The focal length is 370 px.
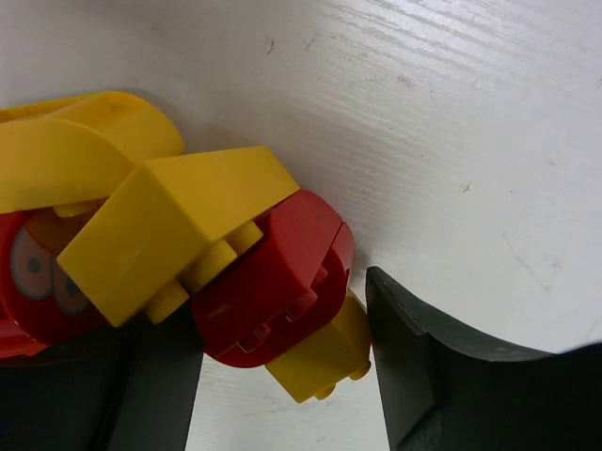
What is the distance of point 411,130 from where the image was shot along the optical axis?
5.00 inches

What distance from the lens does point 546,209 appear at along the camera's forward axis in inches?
5.72

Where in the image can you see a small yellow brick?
[324,355]

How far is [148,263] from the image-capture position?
0.073 meters

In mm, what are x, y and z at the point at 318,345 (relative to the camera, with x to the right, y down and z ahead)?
(5, 39, 122)

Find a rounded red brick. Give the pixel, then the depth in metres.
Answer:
(273, 283), 0.084 metres

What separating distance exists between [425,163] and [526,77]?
4.1cm

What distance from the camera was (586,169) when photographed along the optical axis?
0.137 metres

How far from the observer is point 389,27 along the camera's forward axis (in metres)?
0.111

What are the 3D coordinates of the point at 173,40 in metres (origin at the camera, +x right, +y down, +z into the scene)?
(-0.039, -0.056, 0.110)

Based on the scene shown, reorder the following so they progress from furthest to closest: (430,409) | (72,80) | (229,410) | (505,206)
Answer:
(229,410), (505,206), (72,80), (430,409)

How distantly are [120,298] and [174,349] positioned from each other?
0.034 m

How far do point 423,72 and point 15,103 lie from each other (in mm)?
131

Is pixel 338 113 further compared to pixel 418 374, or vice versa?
pixel 338 113

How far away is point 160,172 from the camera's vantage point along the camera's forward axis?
0.231 ft

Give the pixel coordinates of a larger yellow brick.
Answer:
(169,222)

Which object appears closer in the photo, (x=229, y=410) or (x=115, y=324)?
(x=115, y=324)

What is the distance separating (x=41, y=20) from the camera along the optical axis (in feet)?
0.348

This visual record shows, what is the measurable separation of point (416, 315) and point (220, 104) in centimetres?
8.7

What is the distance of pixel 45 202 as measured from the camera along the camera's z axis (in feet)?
0.272
